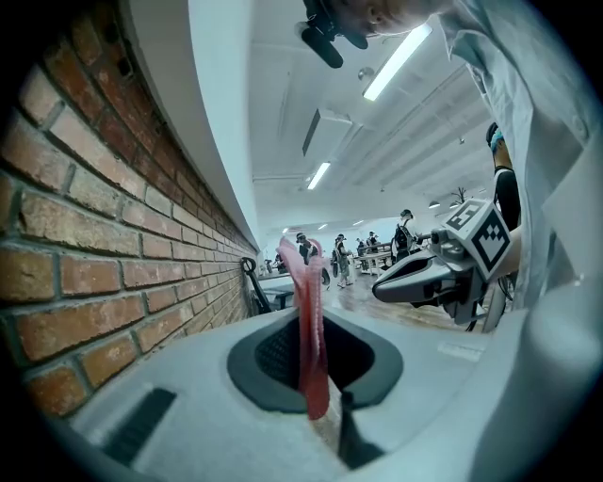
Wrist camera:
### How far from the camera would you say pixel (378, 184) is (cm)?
459 cm.

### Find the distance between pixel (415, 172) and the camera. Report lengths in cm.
374 cm.

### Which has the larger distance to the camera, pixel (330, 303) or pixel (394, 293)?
Pixel (330, 303).

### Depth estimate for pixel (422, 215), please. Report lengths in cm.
478 cm.

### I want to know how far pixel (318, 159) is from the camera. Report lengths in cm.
254 cm.

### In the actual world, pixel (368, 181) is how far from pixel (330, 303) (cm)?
402 cm.

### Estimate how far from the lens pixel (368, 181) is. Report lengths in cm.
439 cm.

